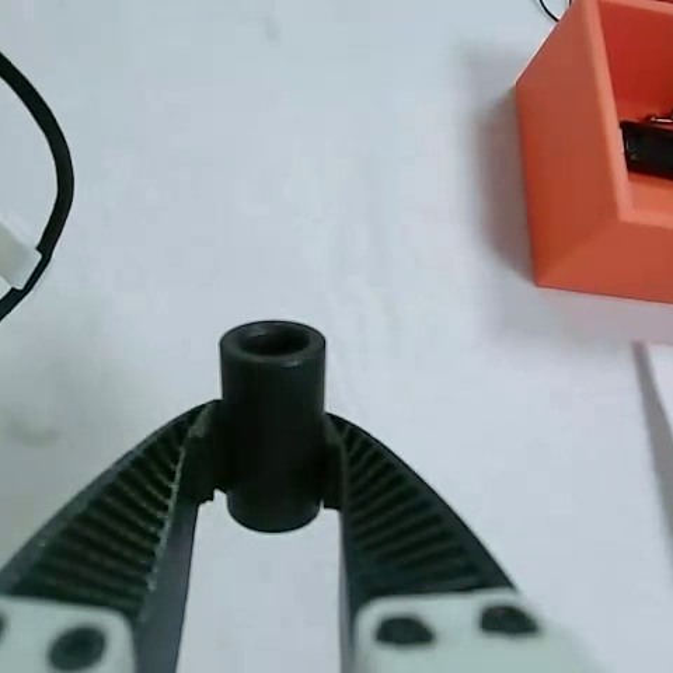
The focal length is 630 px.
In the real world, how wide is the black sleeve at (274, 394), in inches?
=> 0.9 in
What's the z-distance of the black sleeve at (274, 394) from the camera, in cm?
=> 11.9 cm
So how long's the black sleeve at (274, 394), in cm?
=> 4.4 cm
